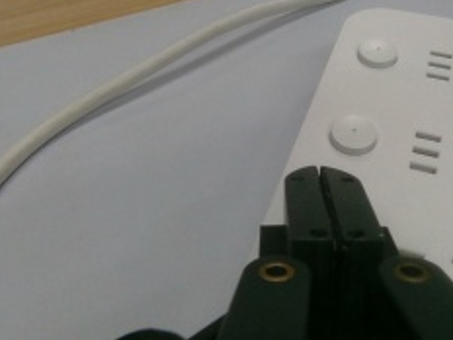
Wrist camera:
To get rid of the white power strip with a single half-width crop, which side should I cut away, right or left?
Options: left | right
right
Which half of a mirrored copy of this photo contains the round button at column 354, row 135, left or right?
Options: right | left
left
Hit the round button at column 354, row 135 from its right side, as seen in the image: would it move toward the picture's middle?
Options: yes | no
yes
